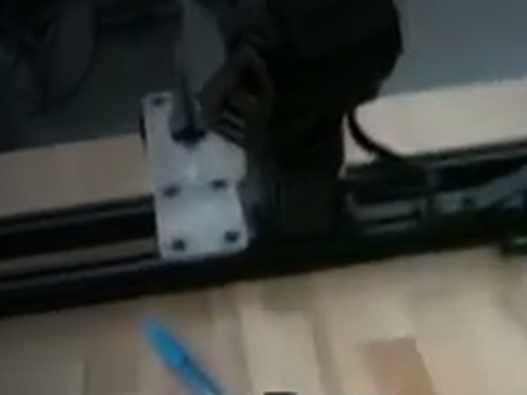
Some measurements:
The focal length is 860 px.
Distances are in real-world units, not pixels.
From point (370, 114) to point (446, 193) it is 12.5 centimeters.
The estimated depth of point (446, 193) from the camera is 50.9 centimeters.
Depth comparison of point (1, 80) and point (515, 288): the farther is point (1, 80).
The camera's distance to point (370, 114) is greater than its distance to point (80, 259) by 12.2 centimeters.
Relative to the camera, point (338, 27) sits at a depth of 40.9 centimeters.
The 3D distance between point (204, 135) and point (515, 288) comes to 22.6 centimeters.
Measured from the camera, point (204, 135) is 57.7 centimeters away.
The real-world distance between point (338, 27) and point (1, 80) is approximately 146.6 centimeters.
